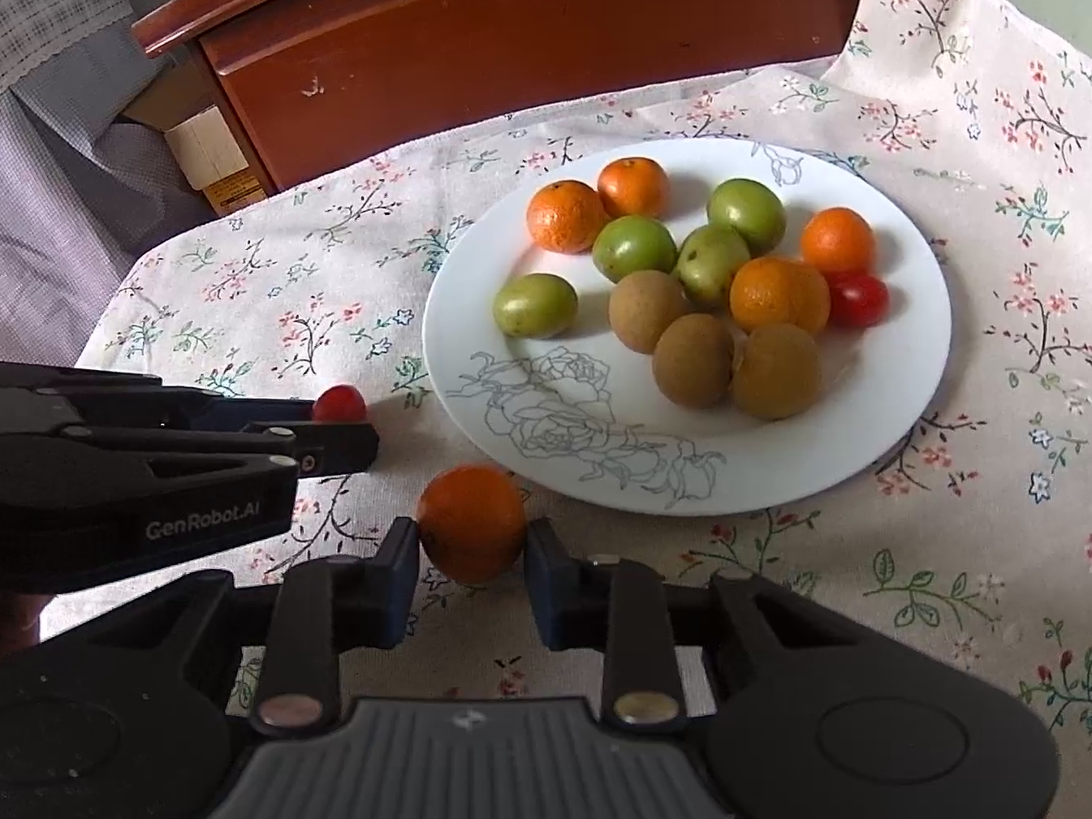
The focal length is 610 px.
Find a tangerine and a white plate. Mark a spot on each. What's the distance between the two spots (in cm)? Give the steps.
Tangerine: at (471, 519), depth: about 14.1 cm
White plate: at (906, 404), depth: about 14.8 cm
Offset in the image plane: about 13.5 cm
Depth offset = 14.8 - 14.1 = 0.7 cm
Straight-line distance = sqrt(offset in the image plane^2 + depth offset^2) = sqrt(13.5^2 + 0.7^2) = 13.5 cm
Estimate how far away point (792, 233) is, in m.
0.22
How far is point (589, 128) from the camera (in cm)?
32.4
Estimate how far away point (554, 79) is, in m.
0.33
